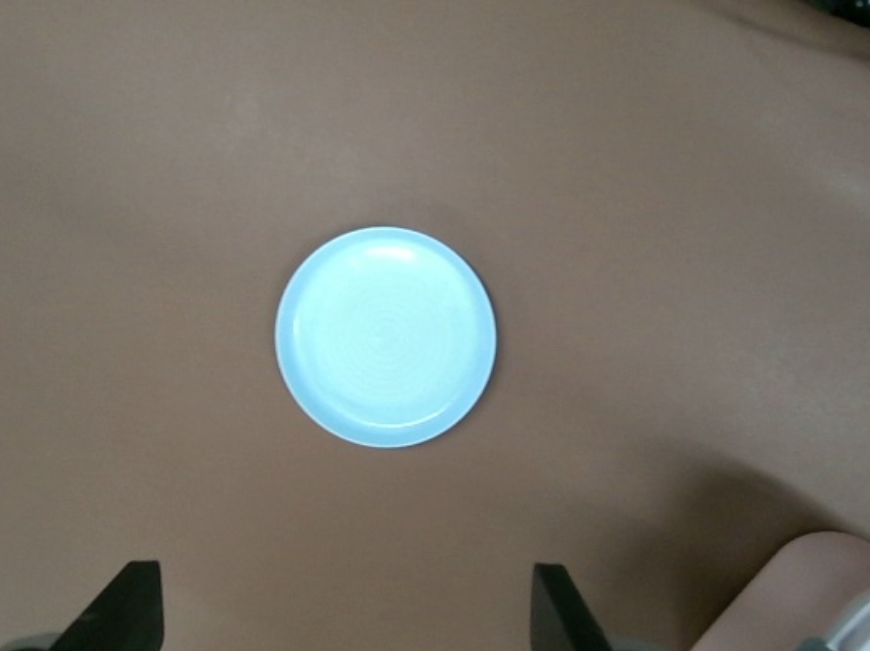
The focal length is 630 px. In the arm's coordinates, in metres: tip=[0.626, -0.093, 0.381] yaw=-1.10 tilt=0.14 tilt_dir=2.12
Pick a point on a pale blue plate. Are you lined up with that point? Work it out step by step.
Pale blue plate: at (386, 323)
Spot straight below the gripper: (437, 389)
Gap right in the image ≈ -0.043 m
Gap up in the image ≈ 0.058 m
Image right, in the arm's axes = (cos(yaw), sin(yaw)) = (cos(-1.10), sin(-1.10)) = (0.454, -0.891)
Image up, in the arm's axes = (-sin(yaw), cos(yaw)) = (0.891, 0.454)
Move = gap right × image right + gap up × image up = -0.043 × (0.454, -0.891) + 0.058 × (0.891, 0.454) = (0.032, 0.065) m
New position = tip + move = (0.626, -0.093) + (0.032, 0.065) = (0.658, -0.028) m
Length of the move = √(0.032² + 0.065²) = 0.072 m
Lined up (within 0.02 m)? 0.072 ≥ 0.02, so no
